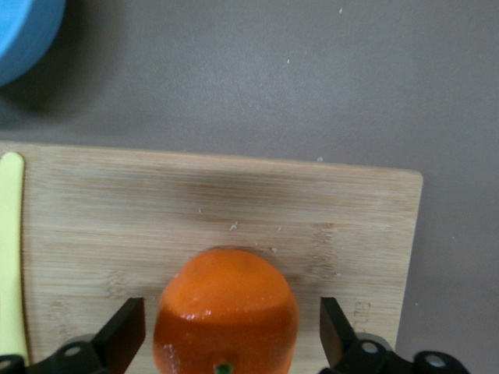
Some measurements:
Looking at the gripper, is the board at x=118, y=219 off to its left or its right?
left
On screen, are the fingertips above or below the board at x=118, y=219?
below
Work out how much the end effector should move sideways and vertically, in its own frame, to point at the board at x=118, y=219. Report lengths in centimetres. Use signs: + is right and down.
[-6.8, -4.4]
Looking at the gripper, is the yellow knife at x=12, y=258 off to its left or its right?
left
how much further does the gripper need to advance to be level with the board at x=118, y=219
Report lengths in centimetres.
1.5
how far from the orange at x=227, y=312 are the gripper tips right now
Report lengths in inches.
1.3
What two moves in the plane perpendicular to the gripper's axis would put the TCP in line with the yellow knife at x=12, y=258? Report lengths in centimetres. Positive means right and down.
[-12.9, -2.2]
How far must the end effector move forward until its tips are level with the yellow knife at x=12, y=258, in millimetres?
11
